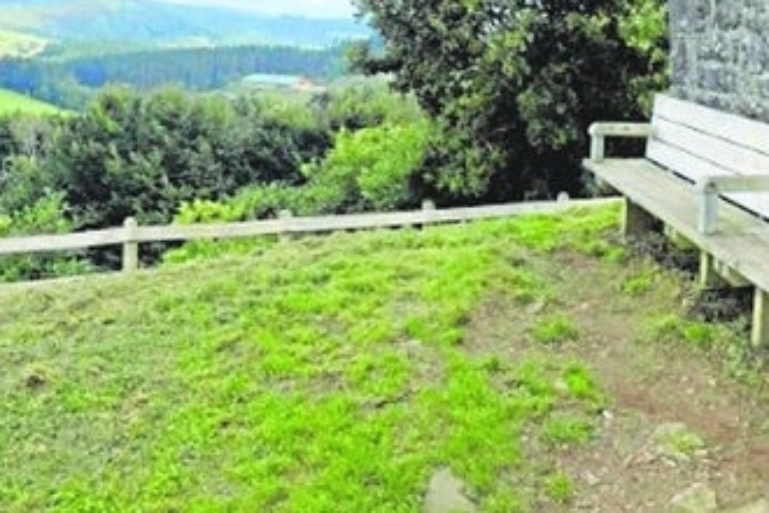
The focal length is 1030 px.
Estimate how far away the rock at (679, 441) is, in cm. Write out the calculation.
Edge pixels: (652, 433), (708, 453)
Real span ≈ 28.4 cm
Apparent span = √((708 - 652)² + (453 - 433)²) = 59 px
Distance from the camera = focal length × real span / apparent span = 1030 × 28.4 / 59 = 495.8 cm
